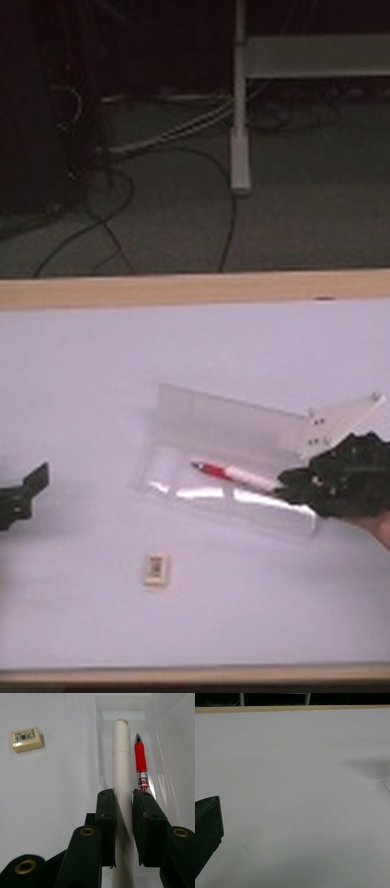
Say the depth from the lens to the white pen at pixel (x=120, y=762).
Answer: 10.0 cm, roughly.
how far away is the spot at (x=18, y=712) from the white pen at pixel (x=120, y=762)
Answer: Somewhere around 20.5 cm.
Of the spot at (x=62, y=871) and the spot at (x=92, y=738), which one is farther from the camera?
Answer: The spot at (x=92, y=738) is the more distant one.
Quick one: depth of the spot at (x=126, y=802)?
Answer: I'd estimate 9.3 cm.
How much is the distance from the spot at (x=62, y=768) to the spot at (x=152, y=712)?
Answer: Roughly 14.7 cm in a straight line.
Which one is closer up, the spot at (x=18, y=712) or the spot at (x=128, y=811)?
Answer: Looks like the spot at (x=128, y=811).
